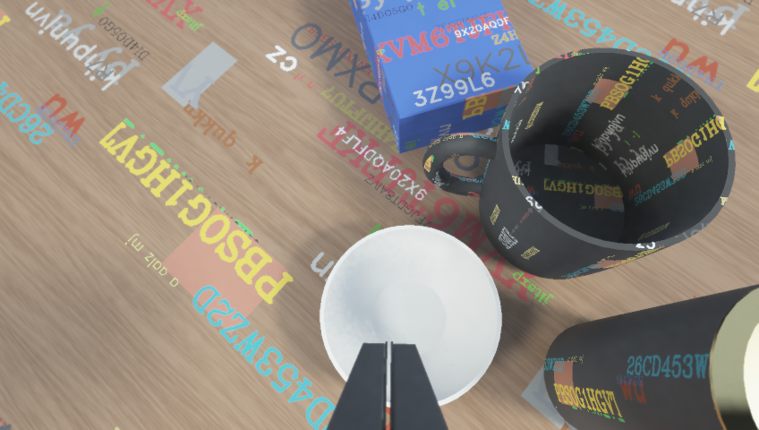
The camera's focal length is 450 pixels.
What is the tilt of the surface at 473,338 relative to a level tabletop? 48 deg.
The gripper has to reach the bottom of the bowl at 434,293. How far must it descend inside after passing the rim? 2.6cm.
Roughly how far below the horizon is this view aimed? 72 deg.
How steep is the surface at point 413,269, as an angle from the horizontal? 39 deg.
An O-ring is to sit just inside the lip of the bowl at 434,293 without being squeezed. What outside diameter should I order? 8.0cm.
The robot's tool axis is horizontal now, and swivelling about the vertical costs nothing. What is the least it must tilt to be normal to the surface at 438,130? 0 deg.
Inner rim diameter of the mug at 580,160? 8.2cm.
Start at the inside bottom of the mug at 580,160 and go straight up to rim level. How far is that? 7.6cm.
